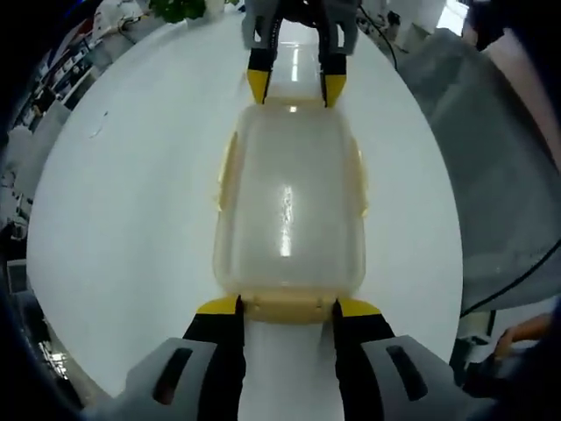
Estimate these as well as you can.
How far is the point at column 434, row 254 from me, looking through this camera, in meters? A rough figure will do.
around 0.14 meters
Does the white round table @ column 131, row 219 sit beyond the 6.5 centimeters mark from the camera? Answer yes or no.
yes
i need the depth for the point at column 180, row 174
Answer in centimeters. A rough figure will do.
around 16 centimeters
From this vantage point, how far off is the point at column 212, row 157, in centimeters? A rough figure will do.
around 16 centimeters
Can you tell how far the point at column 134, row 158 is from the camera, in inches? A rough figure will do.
around 6 inches
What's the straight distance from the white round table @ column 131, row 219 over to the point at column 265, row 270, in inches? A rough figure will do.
around 6 inches
